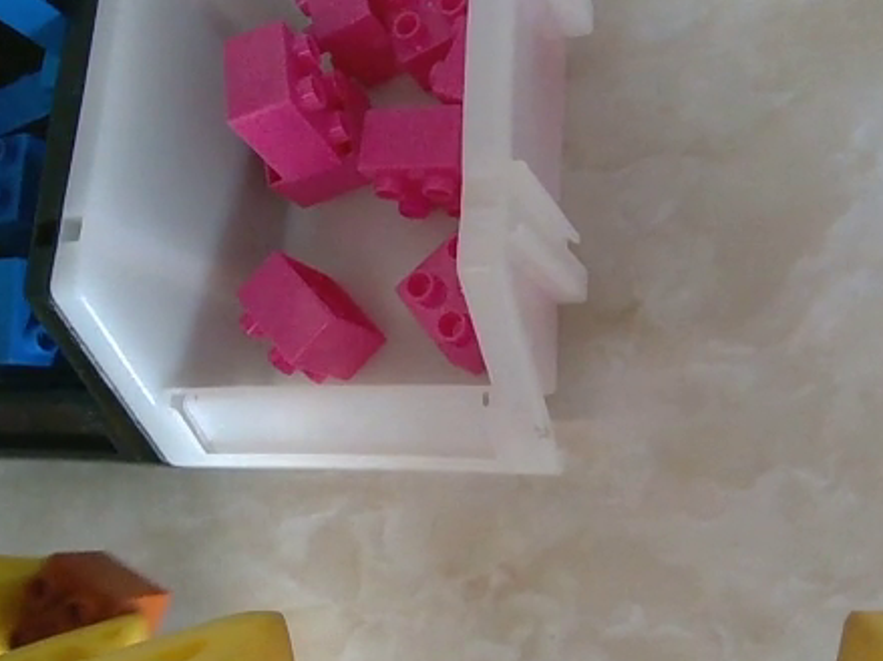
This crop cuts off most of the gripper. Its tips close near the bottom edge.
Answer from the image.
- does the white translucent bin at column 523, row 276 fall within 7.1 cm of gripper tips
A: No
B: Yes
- A
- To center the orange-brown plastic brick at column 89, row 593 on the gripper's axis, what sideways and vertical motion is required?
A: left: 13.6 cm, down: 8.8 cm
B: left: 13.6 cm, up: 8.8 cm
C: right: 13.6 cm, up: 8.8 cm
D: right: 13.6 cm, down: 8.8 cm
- A
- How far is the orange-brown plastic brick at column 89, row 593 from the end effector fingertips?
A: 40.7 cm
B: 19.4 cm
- B
